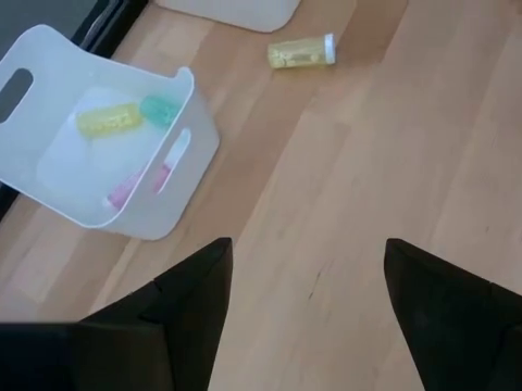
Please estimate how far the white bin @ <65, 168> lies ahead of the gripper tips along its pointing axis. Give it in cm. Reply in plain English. Along the tool axis, the white bin @ <65, 168> sits beyond the tool tip by 24.4 cm.
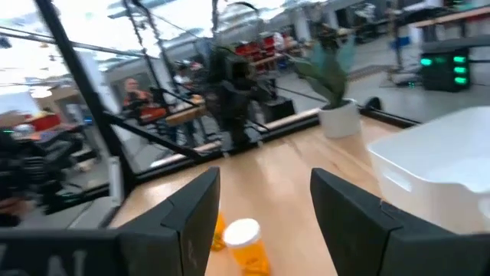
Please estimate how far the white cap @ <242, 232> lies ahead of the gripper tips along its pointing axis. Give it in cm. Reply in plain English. Along the tool axis, the white cap @ <242, 232> sits beyond the tool tip by 14.0 cm.
